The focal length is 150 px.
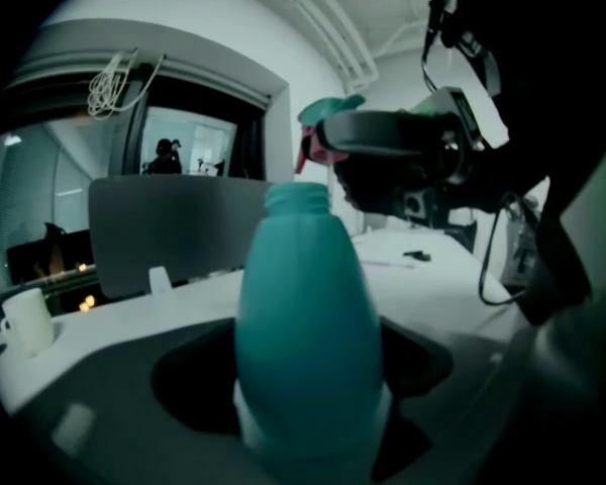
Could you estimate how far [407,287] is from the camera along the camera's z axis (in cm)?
24.1

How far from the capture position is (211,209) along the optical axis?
12.97 inches

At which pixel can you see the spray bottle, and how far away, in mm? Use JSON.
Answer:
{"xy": [307, 328], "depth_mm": 55}

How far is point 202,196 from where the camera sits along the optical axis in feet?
1.018

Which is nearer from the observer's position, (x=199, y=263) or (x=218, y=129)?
(x=199, y=263)

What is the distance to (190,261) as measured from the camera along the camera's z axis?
0.301 meters

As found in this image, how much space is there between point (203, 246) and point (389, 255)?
549mm

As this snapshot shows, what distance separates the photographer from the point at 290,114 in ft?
2.370

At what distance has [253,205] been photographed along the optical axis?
0.411 metres

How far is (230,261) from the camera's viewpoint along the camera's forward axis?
376 mm

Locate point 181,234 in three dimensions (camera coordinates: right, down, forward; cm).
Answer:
(-26.6, -1.7, 28.3)

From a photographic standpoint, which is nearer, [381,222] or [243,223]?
[243,223]

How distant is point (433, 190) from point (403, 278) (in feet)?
0.770

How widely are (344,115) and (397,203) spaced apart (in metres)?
0.116

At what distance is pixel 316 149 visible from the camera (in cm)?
10.6

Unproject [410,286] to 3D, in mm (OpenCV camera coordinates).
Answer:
(203, 83, 244)

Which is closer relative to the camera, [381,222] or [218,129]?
[381,222]

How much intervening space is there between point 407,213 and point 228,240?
378 millimetres
